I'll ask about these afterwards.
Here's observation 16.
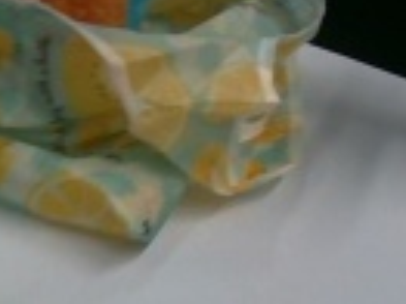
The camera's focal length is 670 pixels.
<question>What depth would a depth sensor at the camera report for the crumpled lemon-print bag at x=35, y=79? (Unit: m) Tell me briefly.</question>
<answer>0.282 m from the camera.</answer>
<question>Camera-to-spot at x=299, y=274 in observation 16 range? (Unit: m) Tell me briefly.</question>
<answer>0.294 m or so.</answer>
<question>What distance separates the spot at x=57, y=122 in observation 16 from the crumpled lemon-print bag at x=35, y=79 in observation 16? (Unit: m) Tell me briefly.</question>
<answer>About 0.020 m.</answer>
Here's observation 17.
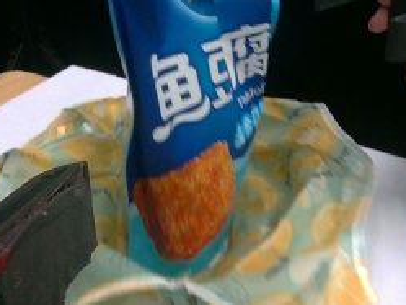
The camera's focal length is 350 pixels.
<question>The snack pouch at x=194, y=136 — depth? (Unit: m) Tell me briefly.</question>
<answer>Depth: 0.188 m.</answer>
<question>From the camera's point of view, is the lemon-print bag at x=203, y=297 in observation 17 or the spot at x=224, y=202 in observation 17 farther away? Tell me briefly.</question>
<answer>The spot at x=224, y=202 in observation 17, by depth.</answer>
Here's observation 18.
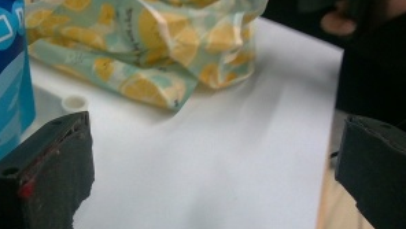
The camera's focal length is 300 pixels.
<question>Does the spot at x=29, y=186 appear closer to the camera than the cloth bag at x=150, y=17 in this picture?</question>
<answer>yes</answer>
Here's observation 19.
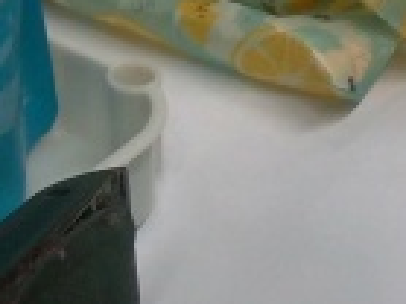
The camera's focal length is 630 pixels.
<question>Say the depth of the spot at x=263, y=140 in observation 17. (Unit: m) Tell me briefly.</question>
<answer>Somewhere near 0.314 m.</answer>
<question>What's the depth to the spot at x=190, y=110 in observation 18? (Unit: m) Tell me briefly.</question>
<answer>Roughly 0.272 m.</answer>
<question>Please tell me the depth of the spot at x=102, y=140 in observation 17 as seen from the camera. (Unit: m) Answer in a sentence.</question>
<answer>It's roughly 0.302 m from the lens.</answer>
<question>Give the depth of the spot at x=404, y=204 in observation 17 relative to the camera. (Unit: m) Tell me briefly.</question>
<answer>Roughly 0.337 m.</answer>
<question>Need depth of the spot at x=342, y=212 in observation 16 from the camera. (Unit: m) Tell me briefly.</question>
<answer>0.349 m from the camera.</answer>
